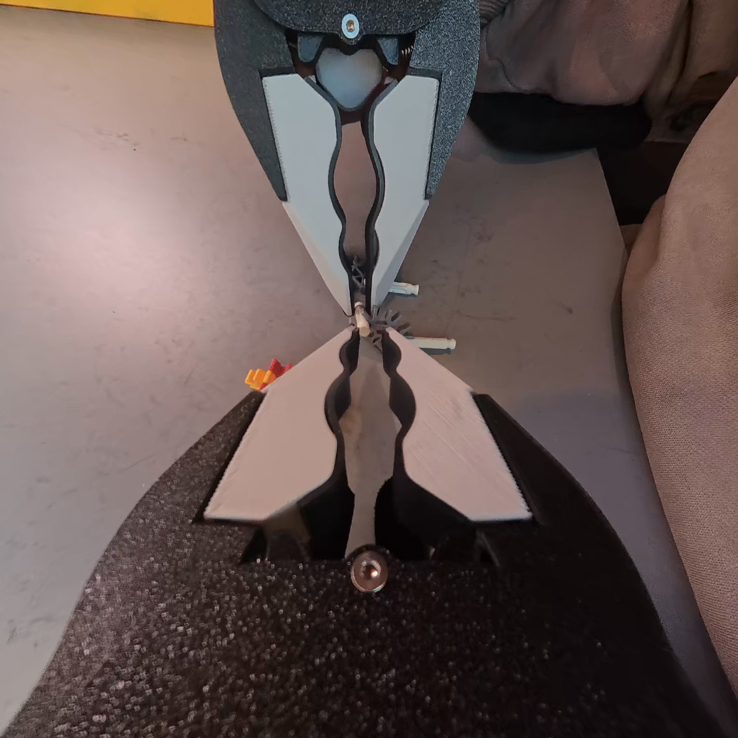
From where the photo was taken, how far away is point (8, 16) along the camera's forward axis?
0.276 meters

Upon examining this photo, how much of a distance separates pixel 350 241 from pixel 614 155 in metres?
0.236

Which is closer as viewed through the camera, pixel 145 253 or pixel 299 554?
pixel 299 554

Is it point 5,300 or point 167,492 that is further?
point 5,300

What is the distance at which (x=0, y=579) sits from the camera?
0.463ft

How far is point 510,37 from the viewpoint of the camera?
20.4 cm

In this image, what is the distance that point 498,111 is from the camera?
233 mm

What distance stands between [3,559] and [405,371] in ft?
0.628

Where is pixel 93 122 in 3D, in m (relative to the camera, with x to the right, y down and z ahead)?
(-0.200, -0.179, 0.238)

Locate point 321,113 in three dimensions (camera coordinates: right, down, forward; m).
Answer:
(-0.018, -0.098, 0.123)

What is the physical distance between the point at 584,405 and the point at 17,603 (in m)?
0.279

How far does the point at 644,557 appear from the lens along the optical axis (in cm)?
15.2

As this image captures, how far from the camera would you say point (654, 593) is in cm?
14.7

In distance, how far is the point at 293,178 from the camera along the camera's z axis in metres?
0.134

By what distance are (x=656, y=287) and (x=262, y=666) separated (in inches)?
9.13

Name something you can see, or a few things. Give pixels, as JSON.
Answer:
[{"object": "rod", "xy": [361, 323]}]

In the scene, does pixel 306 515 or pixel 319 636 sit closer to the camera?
pixel 319 636

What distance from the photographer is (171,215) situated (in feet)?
0.694
